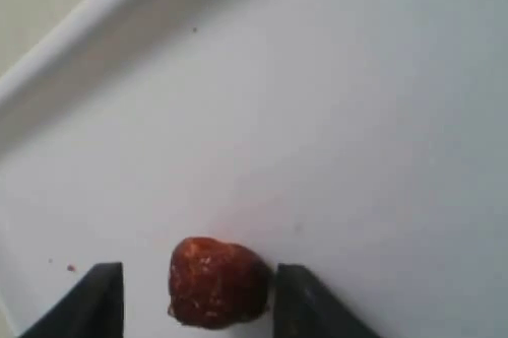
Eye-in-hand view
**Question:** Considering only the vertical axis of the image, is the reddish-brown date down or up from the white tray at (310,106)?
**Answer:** Down

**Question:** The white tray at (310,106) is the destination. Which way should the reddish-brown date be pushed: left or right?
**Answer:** Right

